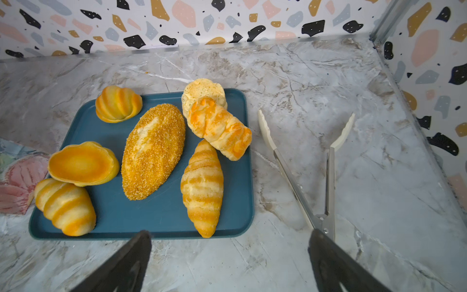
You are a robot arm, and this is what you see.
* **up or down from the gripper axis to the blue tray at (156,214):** down
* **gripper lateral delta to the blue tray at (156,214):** 119 mm to the left
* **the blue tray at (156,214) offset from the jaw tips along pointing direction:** 133 mm
